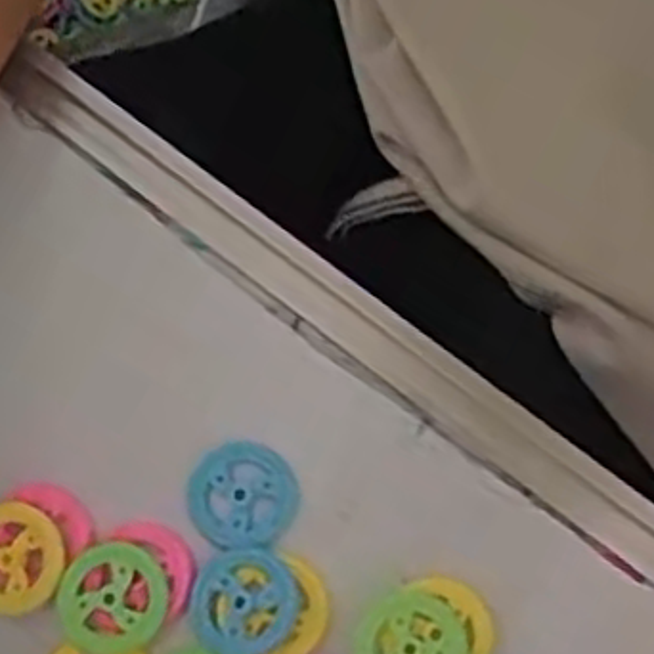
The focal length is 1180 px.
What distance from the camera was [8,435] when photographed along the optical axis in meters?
0.34

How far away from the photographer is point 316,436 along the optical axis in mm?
333

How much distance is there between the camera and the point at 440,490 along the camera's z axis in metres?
0.33

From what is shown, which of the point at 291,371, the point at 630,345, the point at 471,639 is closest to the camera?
the point at 471,639

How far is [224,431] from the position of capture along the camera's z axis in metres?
0.34

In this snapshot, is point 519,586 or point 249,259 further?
point 249,259

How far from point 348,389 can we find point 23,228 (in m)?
0.11

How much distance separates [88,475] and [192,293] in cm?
6.1

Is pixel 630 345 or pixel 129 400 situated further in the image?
pixel 630 345

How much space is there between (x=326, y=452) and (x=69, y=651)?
88 millimetres

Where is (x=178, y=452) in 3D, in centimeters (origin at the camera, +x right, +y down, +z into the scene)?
(-4.2, 3.6, 33.6)

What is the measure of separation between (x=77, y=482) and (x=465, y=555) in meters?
0.11

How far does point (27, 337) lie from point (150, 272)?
41mm

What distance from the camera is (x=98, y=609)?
1.037 feet

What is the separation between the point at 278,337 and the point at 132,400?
46 millimetres

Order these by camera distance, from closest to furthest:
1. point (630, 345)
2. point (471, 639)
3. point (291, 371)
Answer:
point (471, 639), point (291, 371), point (630, 345)

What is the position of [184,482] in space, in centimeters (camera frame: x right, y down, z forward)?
(-4.0, 4.4, 33.2)

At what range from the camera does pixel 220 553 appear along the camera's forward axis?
322 millimetres

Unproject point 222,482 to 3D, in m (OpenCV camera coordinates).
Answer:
(-0.029, 0.044, 0.329)

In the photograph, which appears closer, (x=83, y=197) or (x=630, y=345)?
(x=83, y=197)

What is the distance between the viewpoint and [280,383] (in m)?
0.34

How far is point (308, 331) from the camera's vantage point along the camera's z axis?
34.3 cm

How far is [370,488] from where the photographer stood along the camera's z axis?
0.33 meters
